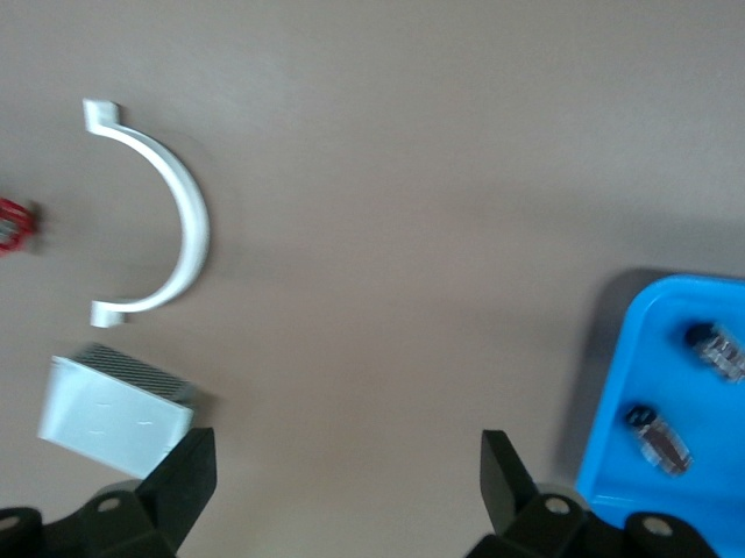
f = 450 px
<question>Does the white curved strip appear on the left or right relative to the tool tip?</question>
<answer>left</answer>
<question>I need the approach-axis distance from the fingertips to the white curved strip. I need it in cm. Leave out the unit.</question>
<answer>21.3</answer>
